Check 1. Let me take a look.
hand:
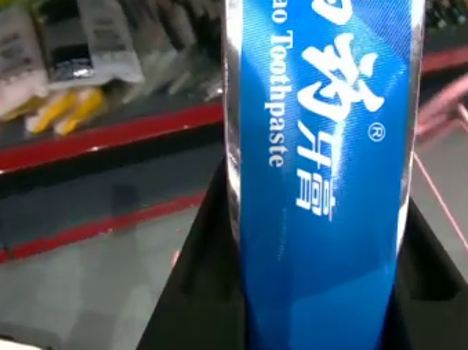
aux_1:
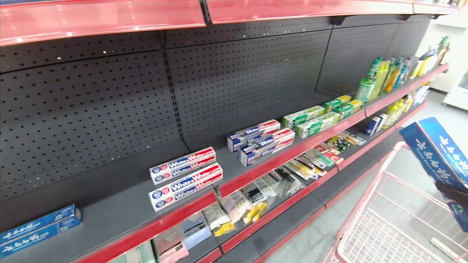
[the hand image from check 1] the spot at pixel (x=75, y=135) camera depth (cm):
79.7
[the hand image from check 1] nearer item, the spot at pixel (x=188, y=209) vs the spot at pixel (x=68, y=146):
spot at pixel (x=68, y=146)
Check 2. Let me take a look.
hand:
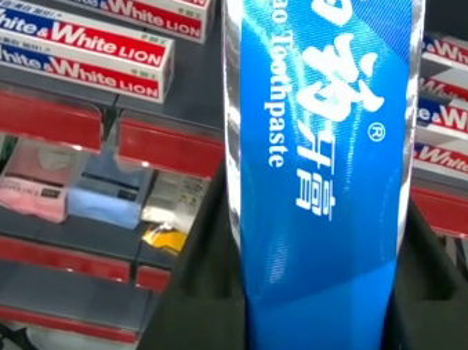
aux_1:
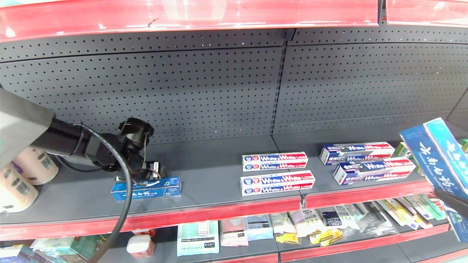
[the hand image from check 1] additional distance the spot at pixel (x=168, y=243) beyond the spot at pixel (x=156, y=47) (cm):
43.4
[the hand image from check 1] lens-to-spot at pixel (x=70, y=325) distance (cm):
115.4
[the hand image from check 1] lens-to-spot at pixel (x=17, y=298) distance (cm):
114.7
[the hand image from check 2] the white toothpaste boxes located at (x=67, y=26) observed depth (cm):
36.7
